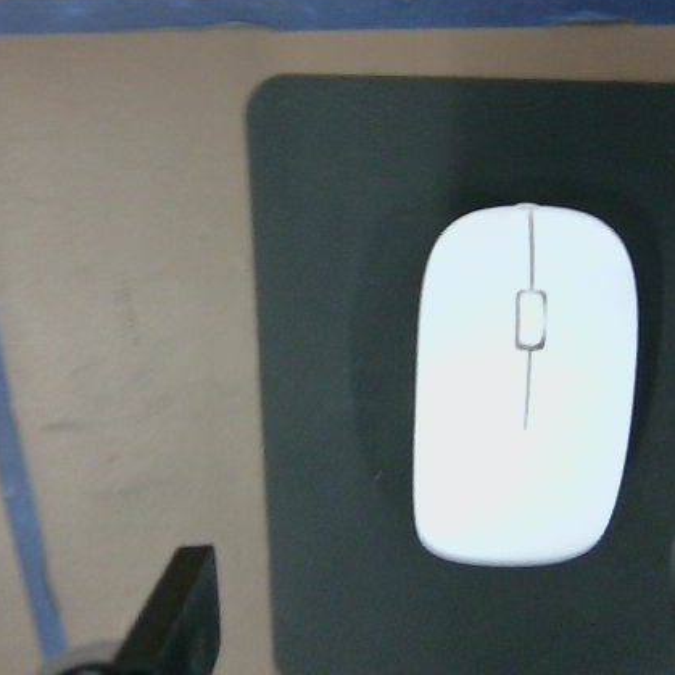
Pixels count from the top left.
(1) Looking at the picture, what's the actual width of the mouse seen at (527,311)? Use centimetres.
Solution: 5.8cm
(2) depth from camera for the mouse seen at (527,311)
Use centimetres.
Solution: 19.1cm
